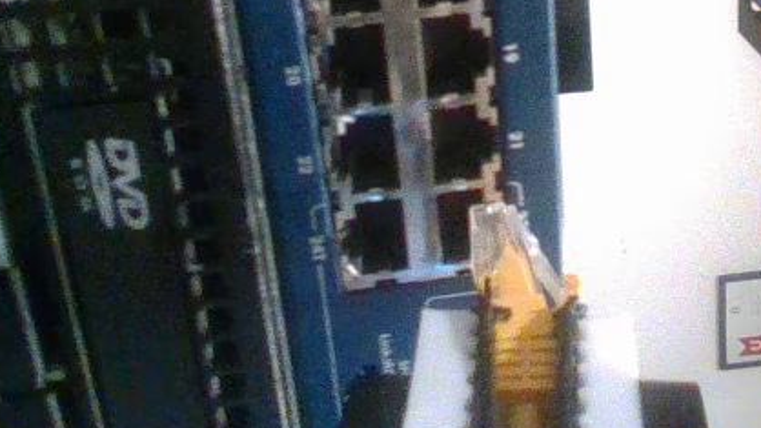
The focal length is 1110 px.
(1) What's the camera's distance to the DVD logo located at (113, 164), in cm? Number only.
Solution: 14.6
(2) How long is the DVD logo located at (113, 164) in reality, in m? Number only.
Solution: 0.013
